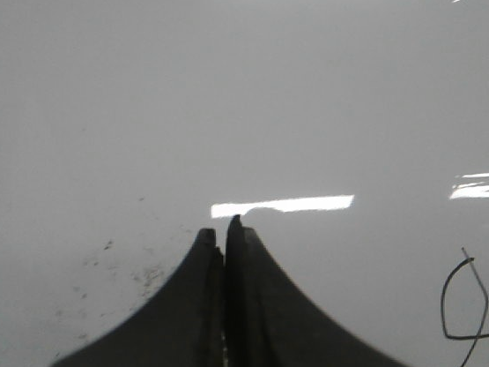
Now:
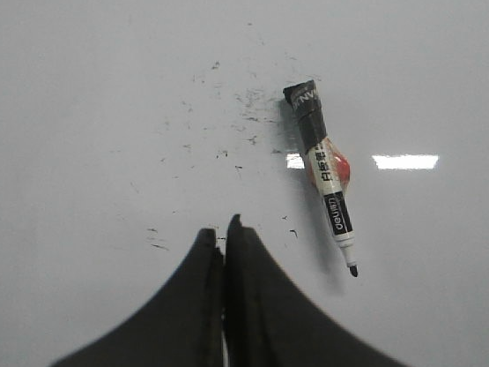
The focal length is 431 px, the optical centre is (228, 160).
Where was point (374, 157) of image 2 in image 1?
hidden
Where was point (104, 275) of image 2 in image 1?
out of view
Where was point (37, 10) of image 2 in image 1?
out of view
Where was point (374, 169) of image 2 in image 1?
hidden
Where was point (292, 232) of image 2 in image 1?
out of view
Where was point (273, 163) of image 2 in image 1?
hidden
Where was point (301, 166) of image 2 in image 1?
hidden
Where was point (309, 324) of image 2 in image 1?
on the gripper
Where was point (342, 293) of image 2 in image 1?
out of view
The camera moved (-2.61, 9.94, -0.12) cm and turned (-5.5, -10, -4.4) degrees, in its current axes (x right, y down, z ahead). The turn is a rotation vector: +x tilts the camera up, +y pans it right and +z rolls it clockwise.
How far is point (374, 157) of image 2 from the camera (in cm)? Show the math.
Same point in image 1: hidden, so can't triangulate
Depth ≈ 31.9 cm
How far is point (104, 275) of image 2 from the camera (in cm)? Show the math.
Same point in image 1: out of view, so can't triangulate
Depth ≈ 32.5 cm
